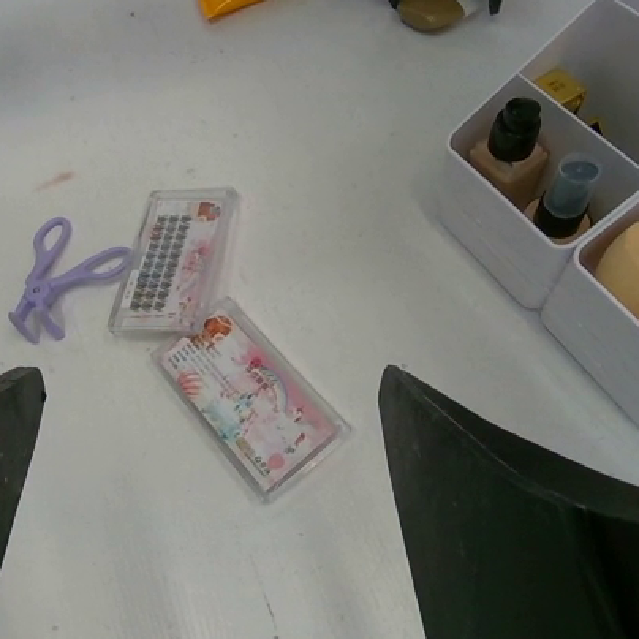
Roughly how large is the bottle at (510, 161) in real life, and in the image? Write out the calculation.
Actual size ≈ 3.8 cm
Opposite edges: (493, 185), (540, 123)
Apparent size = √((540 − 493)² + (185 − 123)²) = 78 px
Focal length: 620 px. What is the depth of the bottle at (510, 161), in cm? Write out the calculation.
Depth = focal length × actual size / apparent size = 620 × 3.8 / 78 = 30.2 cm
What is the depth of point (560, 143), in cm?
32.7
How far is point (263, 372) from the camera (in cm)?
36.6
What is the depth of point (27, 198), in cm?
48.1
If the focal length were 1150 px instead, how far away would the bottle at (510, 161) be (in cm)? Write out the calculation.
Depth = focal length × actual size / apparent size = 1150 × 3.8 / 78 = 56.0 cm
